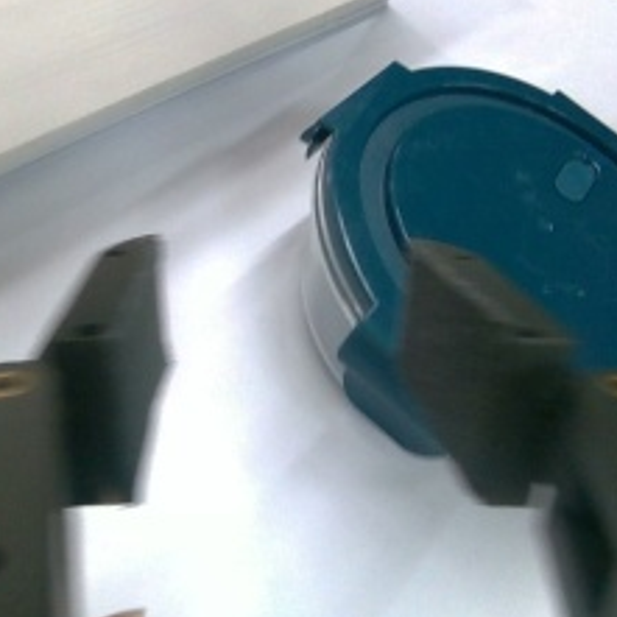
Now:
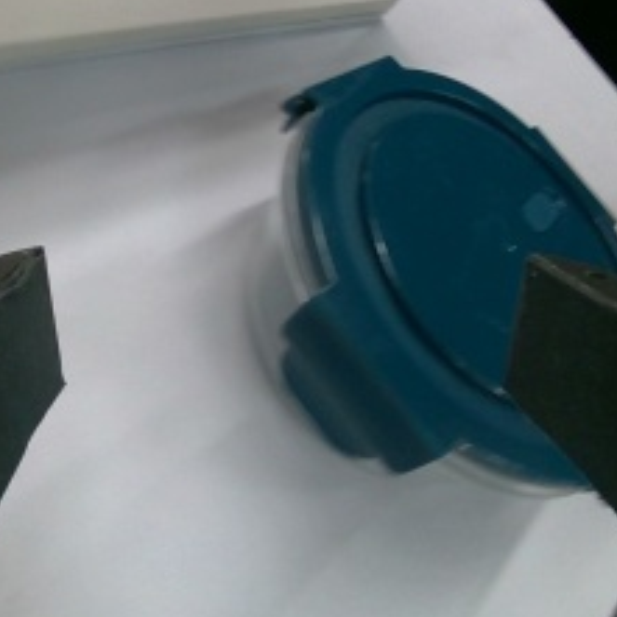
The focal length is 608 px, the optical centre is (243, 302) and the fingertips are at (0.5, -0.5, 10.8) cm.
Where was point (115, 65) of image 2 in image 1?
[144, 122]
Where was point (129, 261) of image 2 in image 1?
[193, 303]
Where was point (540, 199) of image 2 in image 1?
[573, 166]
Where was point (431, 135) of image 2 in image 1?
[449, 130]
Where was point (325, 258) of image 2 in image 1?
[363, 279]
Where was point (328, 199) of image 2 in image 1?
[358, 222]
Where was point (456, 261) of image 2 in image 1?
[497, 251]
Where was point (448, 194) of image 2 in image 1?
[478, 186]
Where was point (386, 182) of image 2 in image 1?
[411, 190]
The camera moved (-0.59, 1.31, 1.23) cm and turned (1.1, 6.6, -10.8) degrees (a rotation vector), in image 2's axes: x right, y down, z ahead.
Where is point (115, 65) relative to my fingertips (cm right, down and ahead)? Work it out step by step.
In image 1: (144, 122)
Lens distortion: small
Corrected for the turn = (144, 122) rotated by (-1.1, -6.6, 10.8) degrees = (107, 108)
Disparity in y = 108 - 65 = 43 px
Pixels from centre = 108 - 302 = -194 px
Depth = (focal length · move down - pixels from centre · move ahead) / disparity = (608 · 1.31 - (-194) · 1.23) / 43 = (796.48 - (-238.62)) / 43 = 1035.1 / 43 = 24.1 cm
Right of the camera = (x - centre x) · depth / focal length = (115 - 243) · 24.1 / 608 = -5.1 cm
Down from the camera = (y - centre y) · depth / focal length = (65 - 302) · 24.1 / 608 = -9.4 cm
Offset = (right, down, depth) - fingertips = (-5.1, -9.4, 24.1) - (0.5, -0.5, 10.8) = (-5.6, -8.9, 13.3) cm
Would closing now pinch that exact spot? no
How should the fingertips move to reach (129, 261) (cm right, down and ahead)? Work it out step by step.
In image 1: (193, 303)
Lens distortion: small
Corrected for the turn = (193, 303) rotated by (-1.1, -6.6, 10.8) degrees = (122, 299)
Disparity in y = 299 - 261 = 38 px
Pixels from centre = 299 - 302 = -3 px
Depth = (focal length · move down - pixels from centre · move ahead) / disparity = (608 · 1.31 - (-3) · 1.23) / 38 = (796.48 - (-3.69)) / 38 = 800.17 / 38 = 21.1 cm
Right of the camera = (x - centre x) · depth / focal length = (129 - 243) · 21.1 / 608 = -4.0 cm
Down from the camera = (y - centre y) · depth / focal length = (261 - 302) · 21.1 / 608 = -1.4 cm
Offset = (right, down, depth) - fingertips = (-4.0, -1.4, 21.1) - (0.5, -0.5, 10.8) = (-4.5, -0.9, 10.3) cm
Would closing now pinch that exact spot? no
